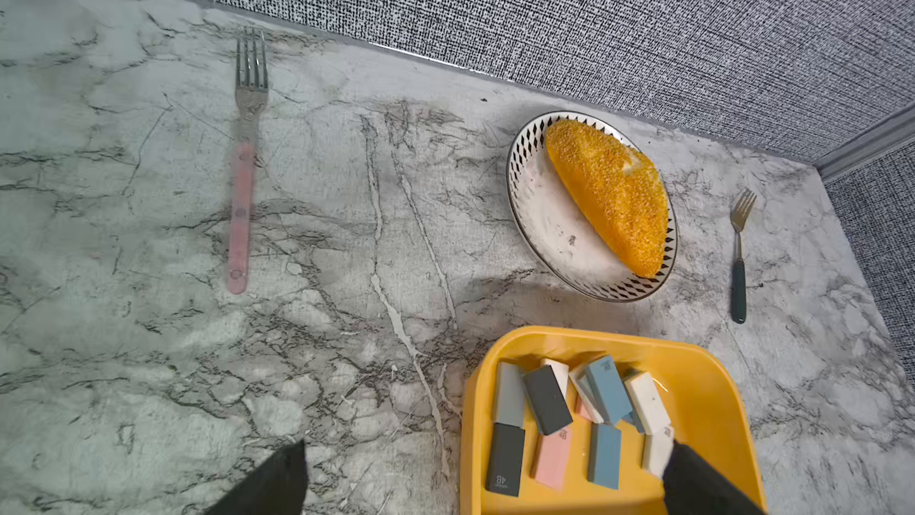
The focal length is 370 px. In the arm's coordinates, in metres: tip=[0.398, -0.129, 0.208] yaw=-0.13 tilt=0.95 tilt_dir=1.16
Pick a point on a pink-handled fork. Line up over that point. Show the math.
Pink-handled fork: at (244, 175)
Where the gripper would land: (376, 443)
Error right in the image ≈ -0.122 m
Error up in the image ≈ 0.176 m
Image right, in the arm's axes = (cos(yaw), sin(yaw)) = (cos(-0.13), sin(-0.13)) = (0.992, -0.130)
Image up, in the arm's axes = (-sin(yaw), cos(yaw)) = (0.130, 0.992)
Move = error right × image right + error up × image up = -0.122 × (0.992, -0.130) + 0.176 × (0.130, 0.992) = (-0.098, 0.190) m
Goal = tip + move = (0.398, -0.129) + (-0.098, 0.190) = (0.300, 0.061) m
Distance to move = √((-0.098)² + 0.190²) = 0.214 m
Lined up to begin with (within 0.02 m)? 0.214 ≥ 0.02, so no
